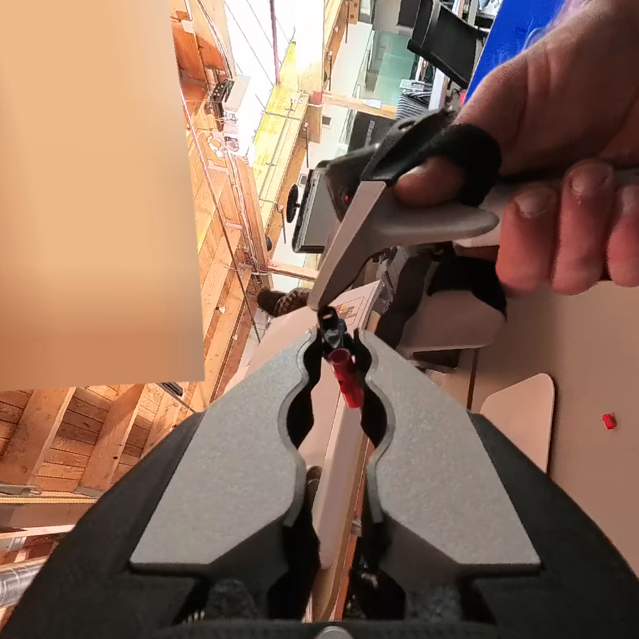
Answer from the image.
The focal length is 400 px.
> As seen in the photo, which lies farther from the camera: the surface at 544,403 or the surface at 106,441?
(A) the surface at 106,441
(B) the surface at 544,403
A
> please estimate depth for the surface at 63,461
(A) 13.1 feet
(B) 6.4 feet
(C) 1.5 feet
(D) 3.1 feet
A
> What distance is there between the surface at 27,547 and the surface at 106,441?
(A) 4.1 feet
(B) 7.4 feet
A
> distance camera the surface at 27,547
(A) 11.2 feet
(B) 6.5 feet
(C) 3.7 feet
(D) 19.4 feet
A
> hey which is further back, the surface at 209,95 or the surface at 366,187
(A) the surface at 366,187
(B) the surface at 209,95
B
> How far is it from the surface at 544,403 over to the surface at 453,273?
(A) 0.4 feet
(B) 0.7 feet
B
